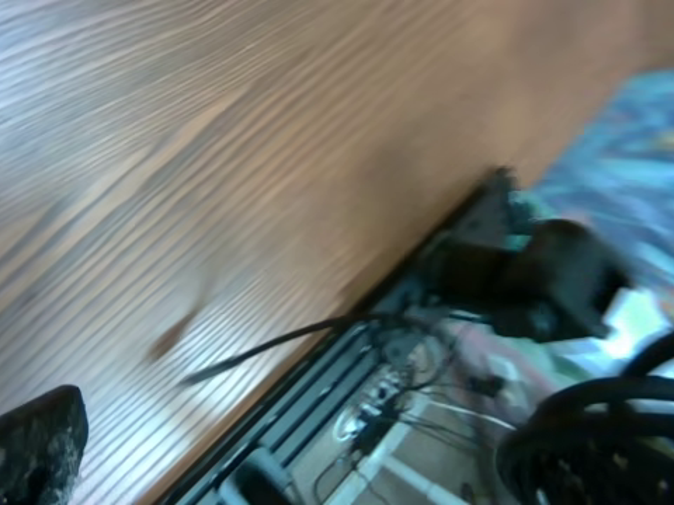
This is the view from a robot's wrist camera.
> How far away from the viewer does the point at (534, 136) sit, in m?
Approximately 0.552 m
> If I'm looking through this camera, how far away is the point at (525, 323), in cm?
Approximately 32.3 cm
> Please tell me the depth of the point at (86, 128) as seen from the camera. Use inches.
Approximately 10.3 in
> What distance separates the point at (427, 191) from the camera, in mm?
Approximately 449 mm
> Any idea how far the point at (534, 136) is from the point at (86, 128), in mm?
Approximately 484 mm
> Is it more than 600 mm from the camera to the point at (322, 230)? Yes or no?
No
